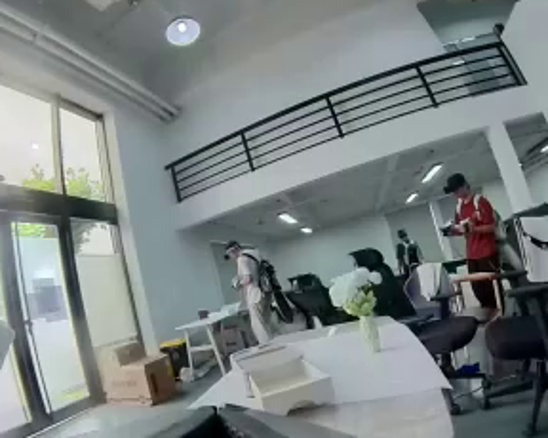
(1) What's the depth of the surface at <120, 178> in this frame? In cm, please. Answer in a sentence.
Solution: Relative to the camera, the surface at <120, 178> sits at a depth of 392 cm.
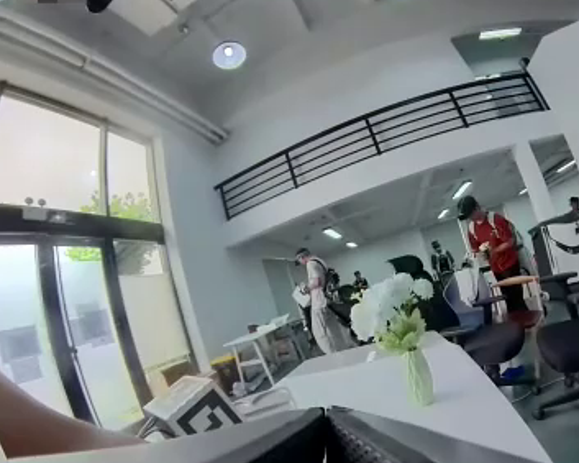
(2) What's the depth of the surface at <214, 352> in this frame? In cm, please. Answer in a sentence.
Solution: Relative to the camera, the surface at <214, 352> sits at a depth of 336 cm.
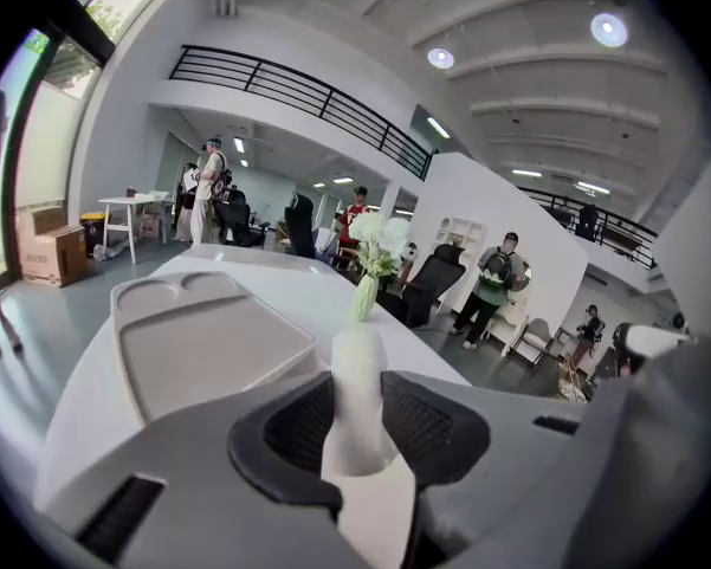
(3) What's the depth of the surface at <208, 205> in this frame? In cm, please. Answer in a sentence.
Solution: Relative to the camera, the surface at <208, 205> sits at a depth of 195 cm.
